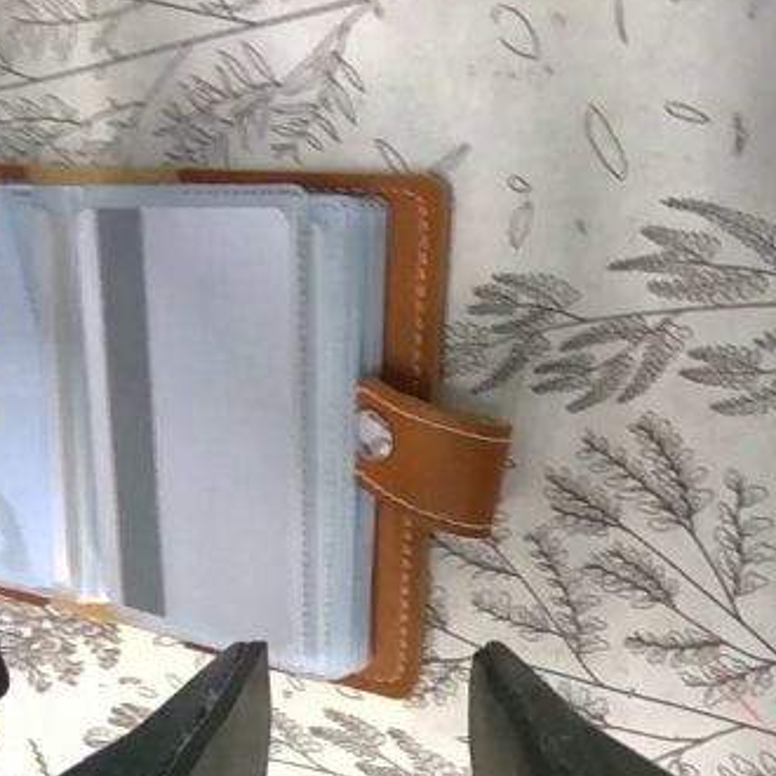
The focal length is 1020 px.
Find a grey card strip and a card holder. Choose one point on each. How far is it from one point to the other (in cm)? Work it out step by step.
Grey card strip: at (123, 252), depth ≈ 20.5 cm
Card holder: at (172, 494), depth ≈ 21.5 cm
Difference across the image ≈ 4.9 cm
Depth difference = 21.5 − 20.5 = 1.0 cm
Total distance = √(difference across the image² + depth difference²) = √(4.9² + 1.0²) = 5.0 cm
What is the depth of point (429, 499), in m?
0.187
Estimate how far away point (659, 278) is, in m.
0.173
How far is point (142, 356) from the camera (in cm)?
20.9
